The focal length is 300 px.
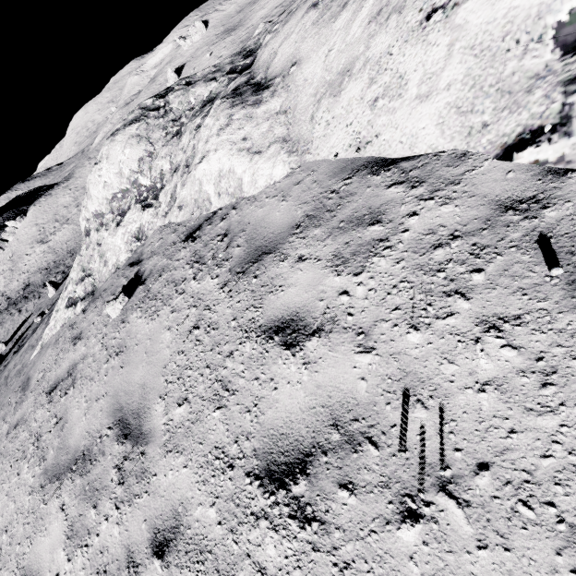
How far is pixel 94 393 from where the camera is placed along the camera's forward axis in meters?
4.44

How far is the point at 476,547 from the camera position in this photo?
4.58 ft

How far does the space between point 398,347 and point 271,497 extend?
138 centimetres

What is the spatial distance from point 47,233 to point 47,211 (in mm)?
7916

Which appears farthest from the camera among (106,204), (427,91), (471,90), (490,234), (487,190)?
(106,204)

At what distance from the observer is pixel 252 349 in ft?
9.33

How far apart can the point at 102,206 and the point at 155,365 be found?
6.40 meters

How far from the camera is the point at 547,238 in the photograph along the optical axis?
5.76 ft

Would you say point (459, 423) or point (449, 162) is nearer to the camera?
point (459, 423)

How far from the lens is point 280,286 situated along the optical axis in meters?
3.00

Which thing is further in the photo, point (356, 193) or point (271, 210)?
point (271, 210)

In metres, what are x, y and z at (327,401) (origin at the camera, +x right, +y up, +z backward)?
(0.28, -0.82, -2.16)

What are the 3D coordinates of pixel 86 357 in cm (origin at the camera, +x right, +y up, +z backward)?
(-369, -127, -540)

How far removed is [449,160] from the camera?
2.46 metres

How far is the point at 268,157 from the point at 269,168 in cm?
21

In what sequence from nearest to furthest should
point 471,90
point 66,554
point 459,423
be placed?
point 459,423
point 471,90
point 66,554

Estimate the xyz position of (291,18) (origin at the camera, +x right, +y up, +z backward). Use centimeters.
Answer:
(7, 590, -640)

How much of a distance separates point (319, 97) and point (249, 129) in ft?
4.35

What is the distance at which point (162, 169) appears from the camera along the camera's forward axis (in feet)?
23.2

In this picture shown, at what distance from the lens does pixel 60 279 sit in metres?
35.0

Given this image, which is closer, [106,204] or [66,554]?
[66,554]

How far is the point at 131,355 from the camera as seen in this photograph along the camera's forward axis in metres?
4.26

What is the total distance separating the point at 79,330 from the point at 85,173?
74.1 meters
